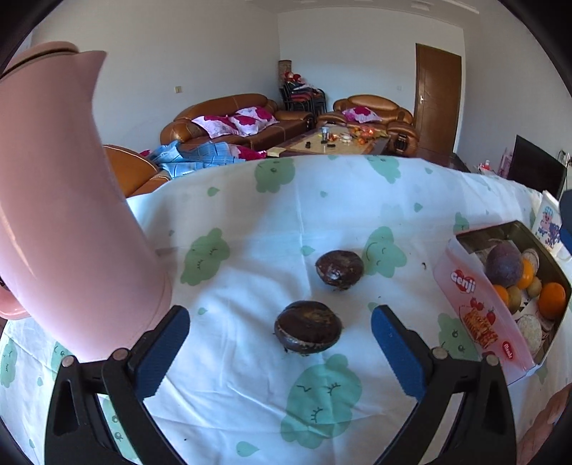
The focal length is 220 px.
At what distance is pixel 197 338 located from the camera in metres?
0.148

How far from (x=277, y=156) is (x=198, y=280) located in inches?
53.55

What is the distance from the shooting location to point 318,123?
2.942 metres

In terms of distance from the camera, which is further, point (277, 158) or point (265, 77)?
point (265, 77)

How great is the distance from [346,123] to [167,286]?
3.316 metres

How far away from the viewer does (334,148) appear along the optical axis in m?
1.463

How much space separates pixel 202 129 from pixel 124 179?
1476 mm

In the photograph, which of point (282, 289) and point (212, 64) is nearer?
point (282, 289)

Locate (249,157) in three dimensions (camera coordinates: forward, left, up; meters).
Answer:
(1.355, 0.198, 0.578)

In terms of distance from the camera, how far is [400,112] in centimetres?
271.2

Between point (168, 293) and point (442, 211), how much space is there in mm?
326

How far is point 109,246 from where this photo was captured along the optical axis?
0.112 metres

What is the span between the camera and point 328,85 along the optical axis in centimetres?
325.3

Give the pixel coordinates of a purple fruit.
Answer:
(504, 265)

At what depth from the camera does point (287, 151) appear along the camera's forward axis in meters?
1.433

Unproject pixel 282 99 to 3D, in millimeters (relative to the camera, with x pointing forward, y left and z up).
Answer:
(3421, -60, 2695)

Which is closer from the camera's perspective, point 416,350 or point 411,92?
point 416,350

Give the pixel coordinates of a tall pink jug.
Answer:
(61,215)

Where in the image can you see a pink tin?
(464, 304)

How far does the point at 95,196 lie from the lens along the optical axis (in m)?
0.097
